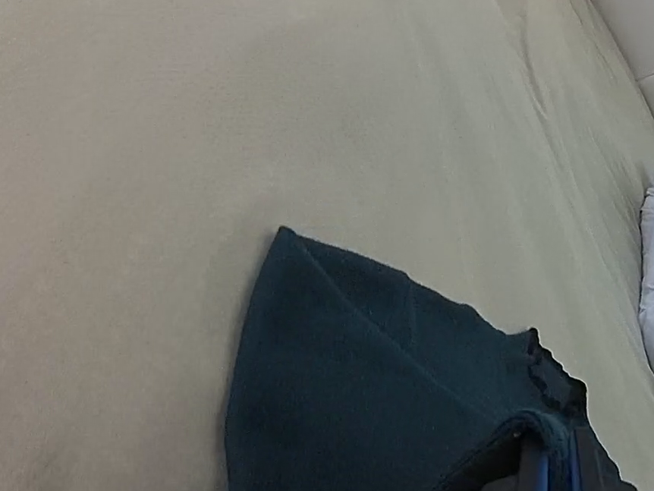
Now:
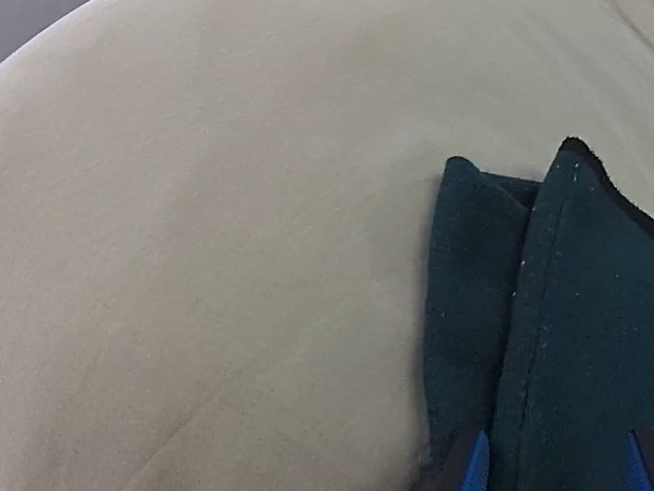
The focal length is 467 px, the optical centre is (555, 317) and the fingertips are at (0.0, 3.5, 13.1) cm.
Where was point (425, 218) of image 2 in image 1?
[249, 283]
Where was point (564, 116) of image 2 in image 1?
[407, 163]
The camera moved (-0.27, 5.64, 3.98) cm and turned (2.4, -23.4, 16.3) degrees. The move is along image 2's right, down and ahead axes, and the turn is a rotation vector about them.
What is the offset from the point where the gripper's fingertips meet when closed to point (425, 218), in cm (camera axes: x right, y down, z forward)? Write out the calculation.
Same point in image 1: (249, 283)
Lens distortion: large, but it has little effect on this depth
Without the rotation = (249, 283) rotated by (-2.4, 23.4, -16.3) degrees = (477, 356)
Parallax in y = 356 - 218 = 138 px
Pixels from centre = 356 - 317 = 39 px
Depth = (focal length * move down - pixels from centre * move ahead) / parallax = (467 * 5.64 - 39 * 3.98) / 138 = (2633.88 - 155.22) / 138 = 2478.66 / 138 = 18.0 cm
Right of the camera ~ -5.2 cm
Down from the camera ~ -4.0 cm
Offset = (right, down, depth) - fingertips = (-5.2, -4.0, 18.0) - (0.0, 3.5, 13.1) = (-5.2, -7.5, 4.9) cm
Between the fingers? no
